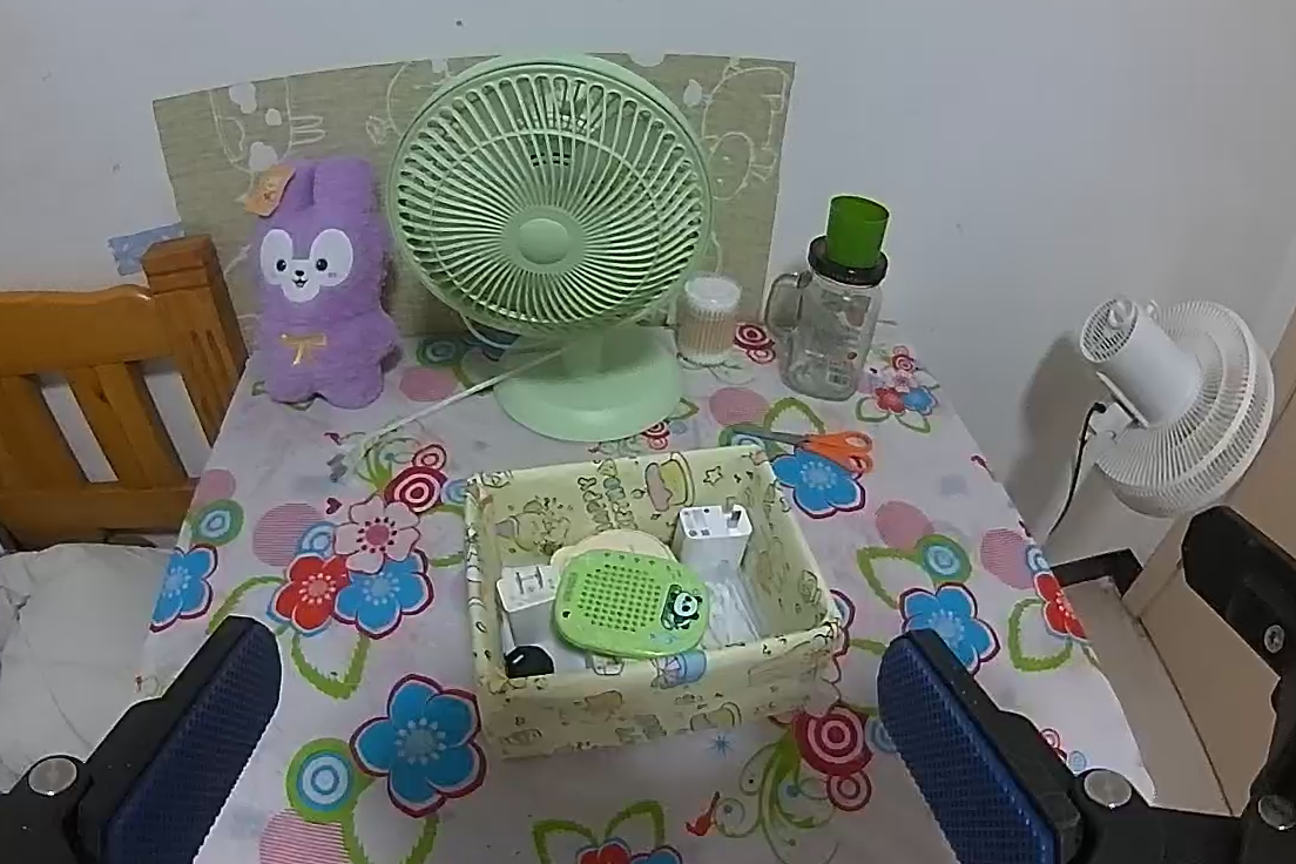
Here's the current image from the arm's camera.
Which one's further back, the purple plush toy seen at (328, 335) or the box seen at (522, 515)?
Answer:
purple plush toy
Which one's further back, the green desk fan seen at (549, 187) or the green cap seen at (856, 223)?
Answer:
green cap
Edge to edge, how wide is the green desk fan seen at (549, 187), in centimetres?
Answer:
21.0
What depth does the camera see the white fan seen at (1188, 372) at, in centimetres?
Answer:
63.2
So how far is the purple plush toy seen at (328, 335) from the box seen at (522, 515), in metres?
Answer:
0.268
